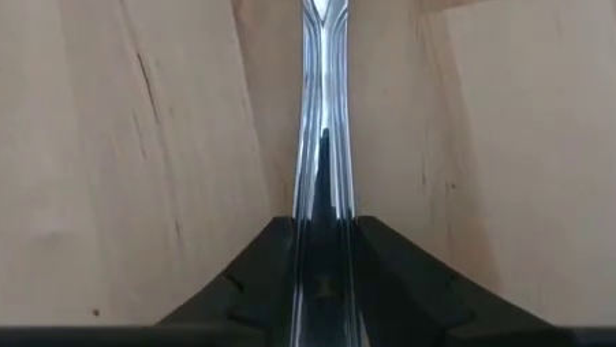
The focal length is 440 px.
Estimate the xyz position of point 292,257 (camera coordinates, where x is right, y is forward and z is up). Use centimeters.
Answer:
(-0.3, 8.7, -1.6)

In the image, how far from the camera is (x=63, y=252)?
0.087m

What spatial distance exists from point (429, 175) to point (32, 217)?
0.279 feet

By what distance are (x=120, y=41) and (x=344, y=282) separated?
7.4cm

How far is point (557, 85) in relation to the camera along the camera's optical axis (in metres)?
0.094

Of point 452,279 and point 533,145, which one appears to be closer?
point 452,279

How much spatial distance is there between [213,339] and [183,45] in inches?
3.02

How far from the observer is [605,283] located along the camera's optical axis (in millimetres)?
96

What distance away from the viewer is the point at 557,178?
0.095 meters

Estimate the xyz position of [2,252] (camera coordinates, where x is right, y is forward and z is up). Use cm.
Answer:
(-6.3, 8.8, -1.6)

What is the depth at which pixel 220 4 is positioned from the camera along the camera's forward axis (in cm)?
9.4

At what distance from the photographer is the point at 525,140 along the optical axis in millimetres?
95

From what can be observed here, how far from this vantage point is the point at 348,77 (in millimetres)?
93

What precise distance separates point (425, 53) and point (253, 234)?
0.053m

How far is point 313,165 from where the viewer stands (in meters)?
0.096

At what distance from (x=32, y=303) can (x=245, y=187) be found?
1.94 inches

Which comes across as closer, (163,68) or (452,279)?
(452,279)

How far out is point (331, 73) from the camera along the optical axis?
0.305ft

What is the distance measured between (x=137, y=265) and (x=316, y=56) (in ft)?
0.185

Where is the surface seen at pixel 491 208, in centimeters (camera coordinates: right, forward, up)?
(3.9, 9.7, -0.7)
